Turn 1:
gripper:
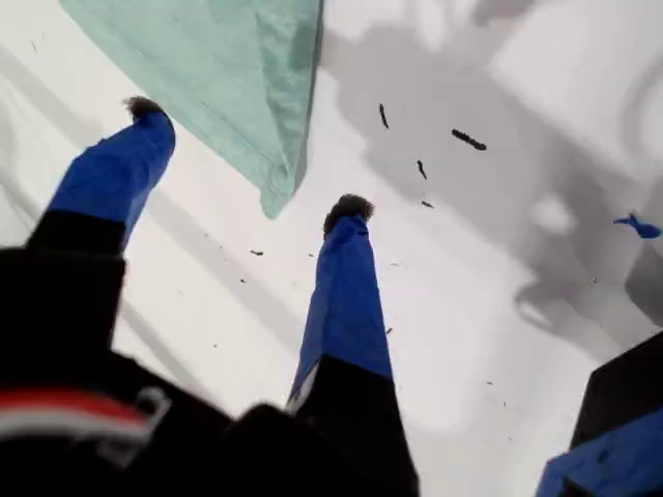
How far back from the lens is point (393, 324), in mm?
About 259 millimeters.

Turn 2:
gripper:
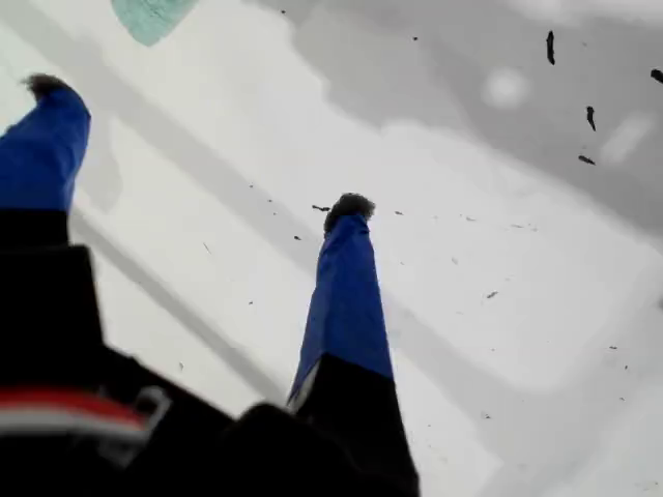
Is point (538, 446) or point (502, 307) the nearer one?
Point (502, 307).

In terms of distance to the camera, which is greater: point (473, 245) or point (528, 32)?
Point (473, 245).

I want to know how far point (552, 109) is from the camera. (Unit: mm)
About 182 millimeters.

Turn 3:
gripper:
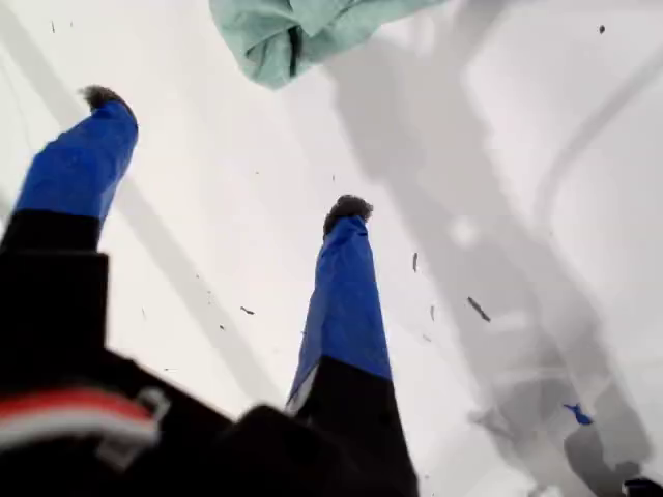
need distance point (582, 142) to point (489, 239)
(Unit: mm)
About 59 millimeters.

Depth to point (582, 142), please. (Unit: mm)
About 209 millimeters.

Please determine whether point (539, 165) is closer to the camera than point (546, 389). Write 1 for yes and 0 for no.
1

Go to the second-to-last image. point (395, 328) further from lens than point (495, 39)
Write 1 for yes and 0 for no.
1

